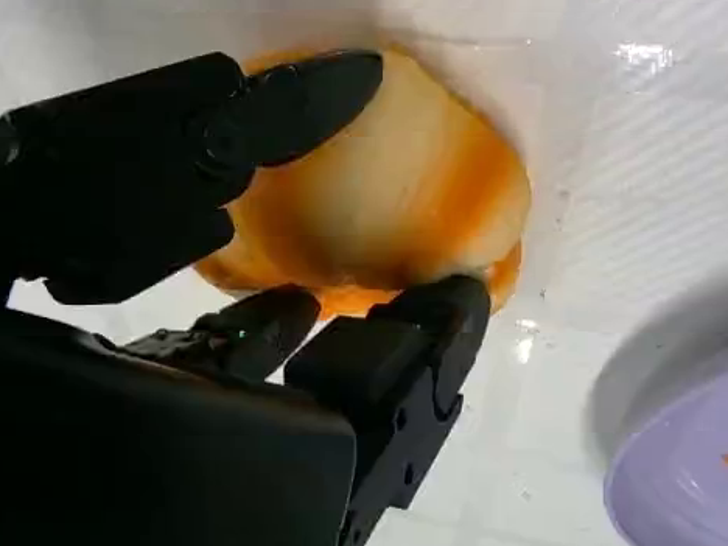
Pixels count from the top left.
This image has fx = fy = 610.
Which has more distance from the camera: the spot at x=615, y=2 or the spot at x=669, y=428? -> spot at x=669, y=428
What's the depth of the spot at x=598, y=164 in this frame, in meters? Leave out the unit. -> 0.172
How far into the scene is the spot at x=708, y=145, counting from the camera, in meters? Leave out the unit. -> 0.160
